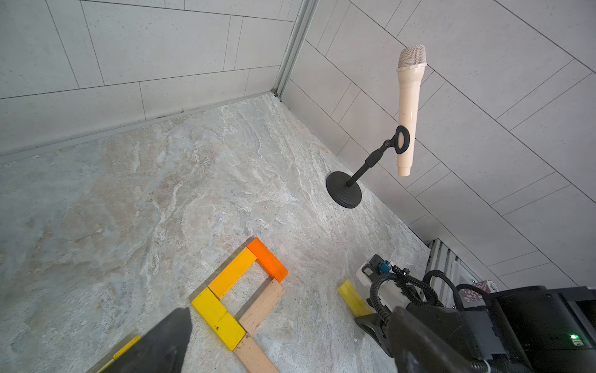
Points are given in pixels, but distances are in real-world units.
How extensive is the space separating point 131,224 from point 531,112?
79.3 centimetres

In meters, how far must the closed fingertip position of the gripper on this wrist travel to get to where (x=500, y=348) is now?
0.26

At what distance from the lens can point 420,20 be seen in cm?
47.5

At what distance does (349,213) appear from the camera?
566 mm

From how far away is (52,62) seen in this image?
0.31m

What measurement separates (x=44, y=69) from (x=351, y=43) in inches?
25.13

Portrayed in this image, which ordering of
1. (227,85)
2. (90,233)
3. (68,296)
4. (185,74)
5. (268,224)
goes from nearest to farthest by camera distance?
(68,296) → (90,233) → (268,224) → (185,74) → (227,85)

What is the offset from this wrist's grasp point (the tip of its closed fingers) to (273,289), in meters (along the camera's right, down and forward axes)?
(-0.029, 0.103, 0.269)

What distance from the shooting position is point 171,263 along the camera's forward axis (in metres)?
0.34

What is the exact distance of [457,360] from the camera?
0.06 metres

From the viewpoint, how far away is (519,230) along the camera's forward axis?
1.732 ft

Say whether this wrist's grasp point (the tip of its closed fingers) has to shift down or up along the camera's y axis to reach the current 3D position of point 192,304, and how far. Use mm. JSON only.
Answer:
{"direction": "down", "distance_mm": 100}

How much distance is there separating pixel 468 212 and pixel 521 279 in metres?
0.22

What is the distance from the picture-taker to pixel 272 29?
0.57 m

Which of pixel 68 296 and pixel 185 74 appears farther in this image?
pixel 185 74

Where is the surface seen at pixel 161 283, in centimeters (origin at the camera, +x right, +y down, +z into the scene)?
(-19.4, 12.5, 31.7)

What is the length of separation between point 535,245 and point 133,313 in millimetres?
868

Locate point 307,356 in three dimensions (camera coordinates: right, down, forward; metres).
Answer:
(0.031, 0.249, 0.345)

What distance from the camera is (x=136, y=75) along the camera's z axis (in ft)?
1.32

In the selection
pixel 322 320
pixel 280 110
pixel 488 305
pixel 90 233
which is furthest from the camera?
pixel 280 110

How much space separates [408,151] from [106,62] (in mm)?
584

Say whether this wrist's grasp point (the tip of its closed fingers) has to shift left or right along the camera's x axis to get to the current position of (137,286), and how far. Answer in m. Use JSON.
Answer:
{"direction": "left", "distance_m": 0.221}

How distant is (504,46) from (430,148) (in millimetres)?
225

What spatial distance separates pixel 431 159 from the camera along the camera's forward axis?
578 mm

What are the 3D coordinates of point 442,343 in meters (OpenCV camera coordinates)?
(0.051, 0.046, 0.069)

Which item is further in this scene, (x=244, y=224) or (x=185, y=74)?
(x=185, y=74)

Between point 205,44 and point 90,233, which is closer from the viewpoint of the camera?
point 90,233
